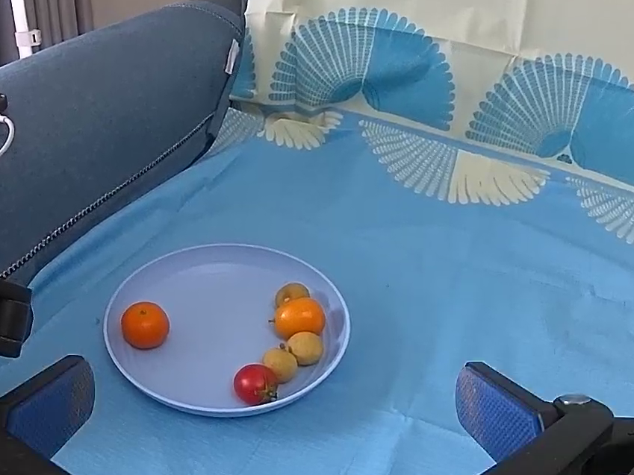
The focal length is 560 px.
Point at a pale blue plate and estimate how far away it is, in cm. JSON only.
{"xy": [216, 292], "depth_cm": 47.5}
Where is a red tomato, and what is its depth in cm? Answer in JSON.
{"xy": [254, 383], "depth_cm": 37.4}
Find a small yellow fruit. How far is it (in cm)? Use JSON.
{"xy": [304, 346], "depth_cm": 40.8}
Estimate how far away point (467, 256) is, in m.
0.53
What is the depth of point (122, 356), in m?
0.40
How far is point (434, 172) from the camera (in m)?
0.66
